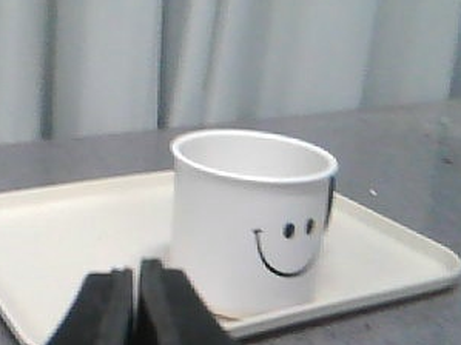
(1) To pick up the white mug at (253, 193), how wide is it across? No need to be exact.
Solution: Close to 0.08 m.
